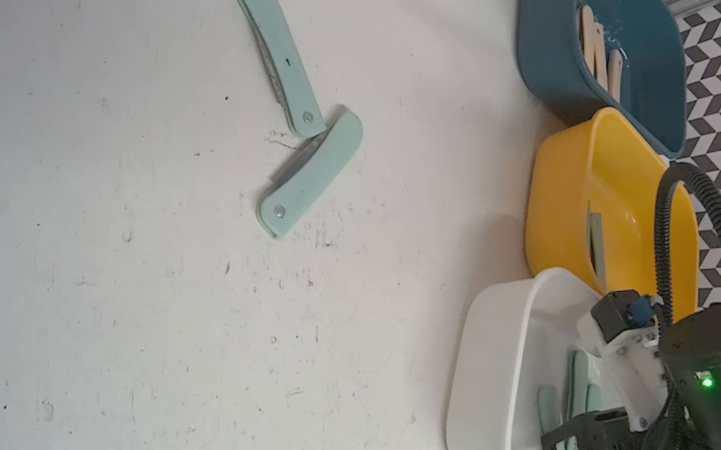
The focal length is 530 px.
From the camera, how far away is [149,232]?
0.270 m

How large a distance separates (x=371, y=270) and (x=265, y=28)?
6.39 inches

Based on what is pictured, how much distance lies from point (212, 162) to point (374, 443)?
0.200 metres

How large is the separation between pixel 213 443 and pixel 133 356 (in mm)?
62

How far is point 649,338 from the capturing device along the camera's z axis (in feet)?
1.269

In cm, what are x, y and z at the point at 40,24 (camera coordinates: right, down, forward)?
(-14.9, -8.7, 24.7)

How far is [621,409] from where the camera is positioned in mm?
380

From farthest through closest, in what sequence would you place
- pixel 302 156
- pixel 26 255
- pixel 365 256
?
pixel 365 256, pixel 302 156, pixel 26 255

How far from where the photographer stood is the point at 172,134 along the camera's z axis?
0.284m

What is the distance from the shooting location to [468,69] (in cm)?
46.8

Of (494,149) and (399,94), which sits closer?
(399,94)

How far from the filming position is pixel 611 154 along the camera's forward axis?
527 mm

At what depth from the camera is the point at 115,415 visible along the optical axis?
0.822 ft

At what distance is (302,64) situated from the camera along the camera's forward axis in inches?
13.16

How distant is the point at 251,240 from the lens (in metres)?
0.309

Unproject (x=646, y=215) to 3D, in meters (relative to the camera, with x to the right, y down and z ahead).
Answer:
(0.326, -0.011, 0.610)

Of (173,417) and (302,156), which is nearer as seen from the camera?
(173,417)

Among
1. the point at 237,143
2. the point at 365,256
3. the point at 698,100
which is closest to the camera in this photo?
the point at 237,143

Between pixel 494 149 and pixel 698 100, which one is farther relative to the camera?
pixel 698 100

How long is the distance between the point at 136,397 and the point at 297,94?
0.606 ft

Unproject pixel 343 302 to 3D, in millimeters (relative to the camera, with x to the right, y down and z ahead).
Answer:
(-10, 48, 349)

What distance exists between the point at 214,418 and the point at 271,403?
35 millimetres

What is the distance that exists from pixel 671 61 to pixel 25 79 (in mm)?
652
